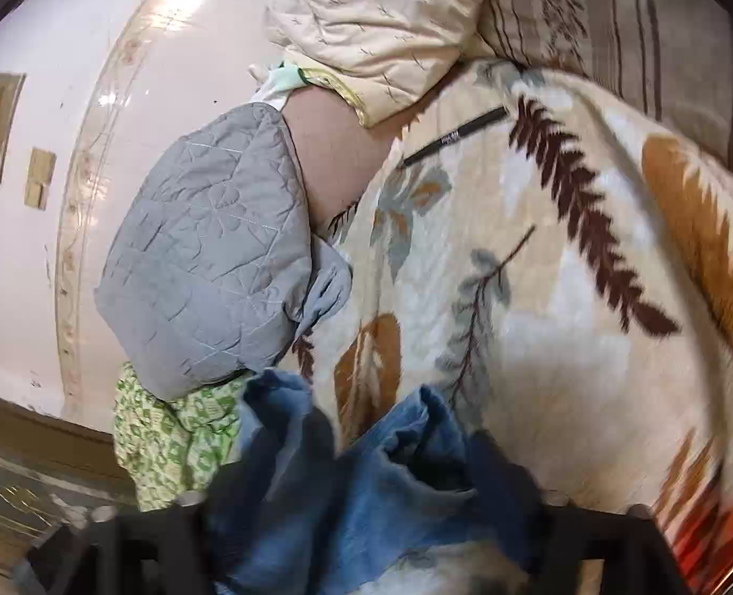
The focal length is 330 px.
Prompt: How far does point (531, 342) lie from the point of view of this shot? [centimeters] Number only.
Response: 17.1

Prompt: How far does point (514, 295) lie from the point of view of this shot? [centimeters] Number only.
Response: 19.8

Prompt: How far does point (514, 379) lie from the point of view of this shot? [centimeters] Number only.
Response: 17.2

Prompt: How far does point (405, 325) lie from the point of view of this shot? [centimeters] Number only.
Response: 29.1

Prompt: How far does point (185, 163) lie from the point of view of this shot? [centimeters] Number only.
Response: 38.8

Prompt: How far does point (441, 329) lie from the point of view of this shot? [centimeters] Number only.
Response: 25.4

